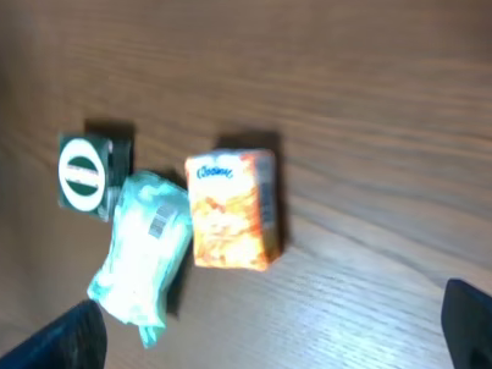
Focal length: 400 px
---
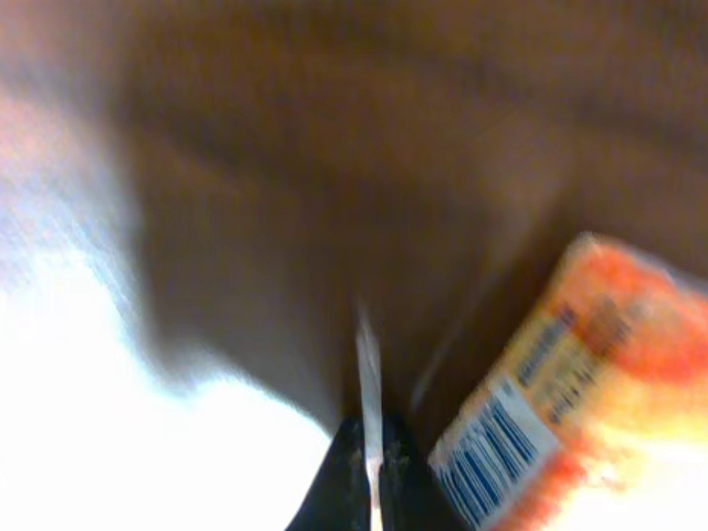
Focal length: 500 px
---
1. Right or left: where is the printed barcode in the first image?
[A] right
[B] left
[B]
